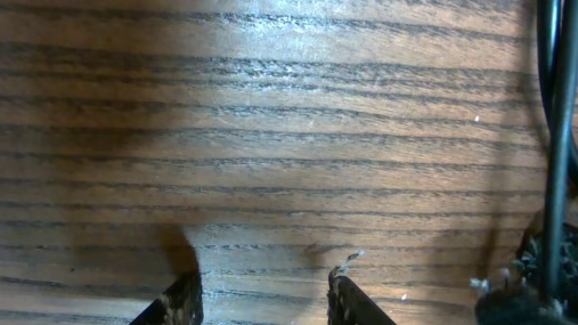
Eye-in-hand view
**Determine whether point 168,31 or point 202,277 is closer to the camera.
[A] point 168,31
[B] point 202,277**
A

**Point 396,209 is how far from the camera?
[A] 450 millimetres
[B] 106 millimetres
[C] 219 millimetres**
B

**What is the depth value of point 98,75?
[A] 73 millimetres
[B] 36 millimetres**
A

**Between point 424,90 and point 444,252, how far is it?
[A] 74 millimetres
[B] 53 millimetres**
B

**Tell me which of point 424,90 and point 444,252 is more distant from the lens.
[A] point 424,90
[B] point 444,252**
B

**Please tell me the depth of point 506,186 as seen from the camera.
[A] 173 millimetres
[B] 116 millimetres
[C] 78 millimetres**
B

